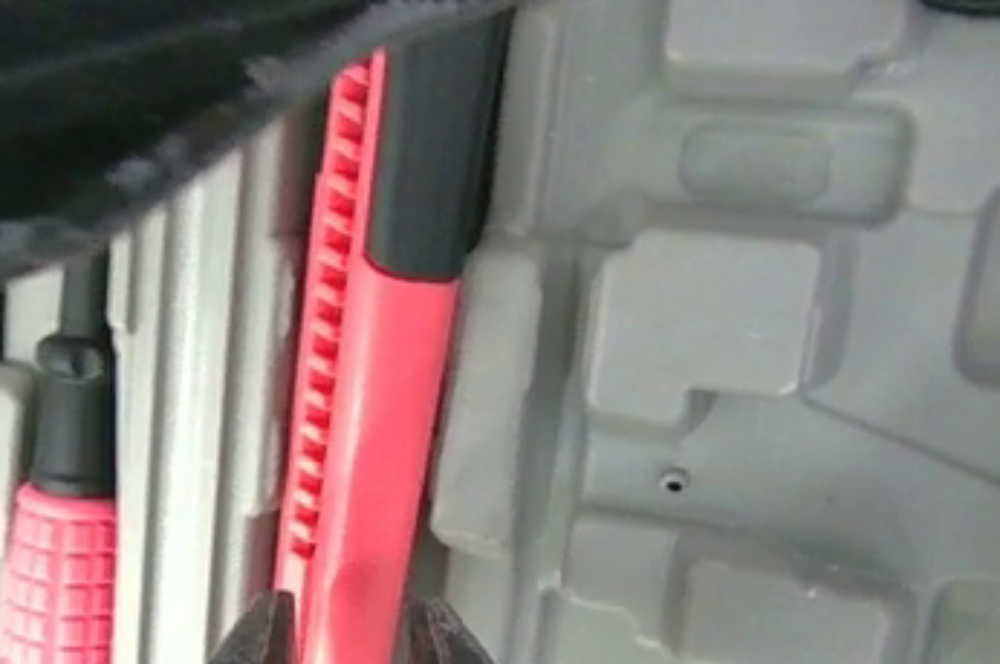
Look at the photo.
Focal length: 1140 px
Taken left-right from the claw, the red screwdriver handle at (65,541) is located 1.8 inches to the left.
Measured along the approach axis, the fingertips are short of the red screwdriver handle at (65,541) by 1.0 inches.
